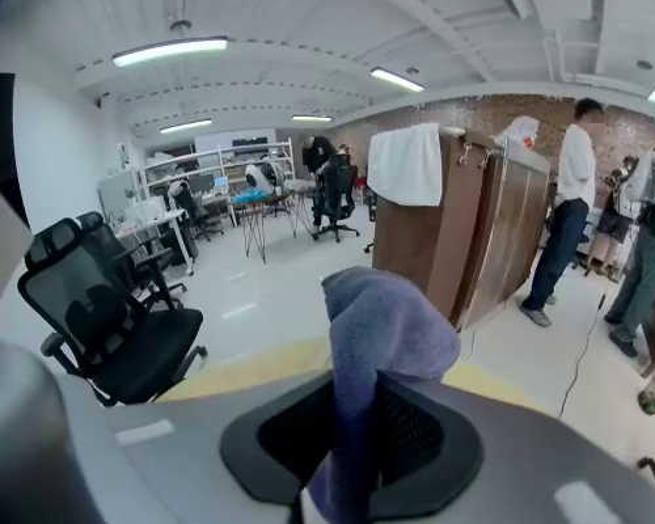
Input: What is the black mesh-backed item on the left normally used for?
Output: Sitting at a desk
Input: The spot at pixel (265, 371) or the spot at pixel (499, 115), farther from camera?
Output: the spot at pixel (499, 115)
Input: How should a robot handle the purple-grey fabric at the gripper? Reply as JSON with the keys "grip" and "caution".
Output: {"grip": "pinch a fold of the fabric gently but firmly", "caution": "keep the loose end from snagging on nearby things"}
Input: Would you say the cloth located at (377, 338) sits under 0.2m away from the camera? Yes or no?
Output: yes
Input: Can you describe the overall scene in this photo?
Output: This is a large indoor workspace with a white floor, a pale ceiling with long lights, and a brick wall at the back. Desks and black office chairs fill the left and middle, while several people stand or work around the room. A brown partition or cabinet stands right of the middle, and the gripper is in the foreground.
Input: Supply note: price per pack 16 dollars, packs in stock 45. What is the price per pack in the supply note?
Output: The price per pack is 16 dollars.
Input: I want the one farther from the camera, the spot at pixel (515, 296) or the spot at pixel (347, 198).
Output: the spot at pixel (347, 198)
